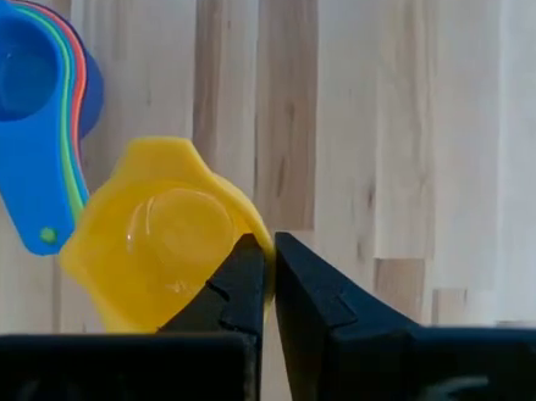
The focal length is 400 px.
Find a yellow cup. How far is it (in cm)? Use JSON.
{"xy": [158, 249], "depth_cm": 11.8}
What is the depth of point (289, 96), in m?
0.283
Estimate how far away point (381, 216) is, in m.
0.284
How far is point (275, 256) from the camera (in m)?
0.091
